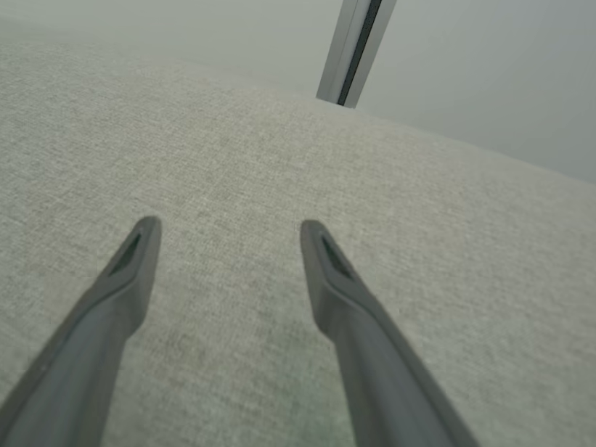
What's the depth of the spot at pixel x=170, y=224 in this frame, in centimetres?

12.9 cm

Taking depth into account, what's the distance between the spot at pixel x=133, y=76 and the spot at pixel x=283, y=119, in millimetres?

109 mm

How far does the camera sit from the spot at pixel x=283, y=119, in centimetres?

22.0 cm

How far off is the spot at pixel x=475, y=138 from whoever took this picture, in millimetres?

553 mm

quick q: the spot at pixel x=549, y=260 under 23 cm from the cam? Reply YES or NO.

YES

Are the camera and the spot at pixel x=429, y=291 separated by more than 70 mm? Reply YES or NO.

YES

